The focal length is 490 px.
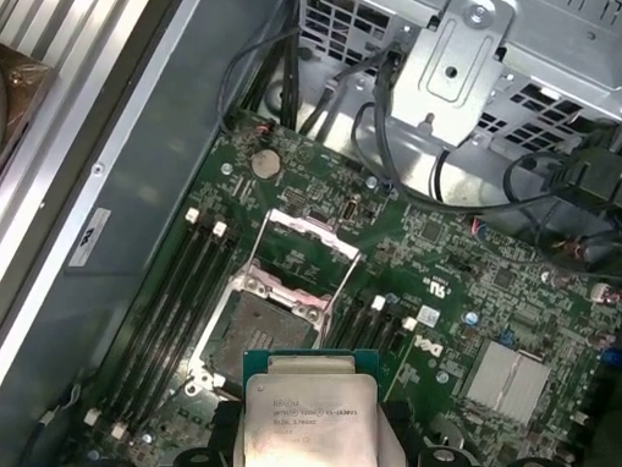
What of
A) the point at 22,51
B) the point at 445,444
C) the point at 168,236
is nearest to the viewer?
the point at 445,444

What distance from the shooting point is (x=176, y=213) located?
1.090 ft

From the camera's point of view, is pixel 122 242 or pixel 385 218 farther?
pixel 385 218

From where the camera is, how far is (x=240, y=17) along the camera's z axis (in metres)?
0.268

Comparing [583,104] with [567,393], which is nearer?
[583,104]

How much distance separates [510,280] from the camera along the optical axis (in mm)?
338

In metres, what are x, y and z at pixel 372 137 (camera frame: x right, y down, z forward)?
(0.044, -0.070, 0.355)

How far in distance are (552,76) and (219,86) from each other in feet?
0.622

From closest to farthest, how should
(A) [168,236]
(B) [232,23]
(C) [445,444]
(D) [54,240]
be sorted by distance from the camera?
(D) [54,240]
(B) [232,23]
(C) [445,444]
(A) [168,236]

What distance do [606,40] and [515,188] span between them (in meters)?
0.115

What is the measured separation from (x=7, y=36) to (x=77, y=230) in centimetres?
27.4

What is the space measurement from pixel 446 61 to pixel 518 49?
4.0cm

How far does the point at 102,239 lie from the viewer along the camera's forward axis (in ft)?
0.764

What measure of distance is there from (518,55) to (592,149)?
6.6 centimetres

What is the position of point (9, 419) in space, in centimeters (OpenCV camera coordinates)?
(-15.0, 9.3, 23.0)

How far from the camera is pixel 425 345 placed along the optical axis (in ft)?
1.091

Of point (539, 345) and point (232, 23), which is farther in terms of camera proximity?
point (539, 345)

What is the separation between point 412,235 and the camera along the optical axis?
0.338 metres

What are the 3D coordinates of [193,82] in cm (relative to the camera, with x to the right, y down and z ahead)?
(-6.0, -7.6, 24.2)

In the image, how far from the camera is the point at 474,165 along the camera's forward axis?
357mm

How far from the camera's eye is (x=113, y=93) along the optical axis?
18.7cm

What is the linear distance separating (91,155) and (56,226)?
1.21 inches

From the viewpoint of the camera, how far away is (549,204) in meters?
0.338
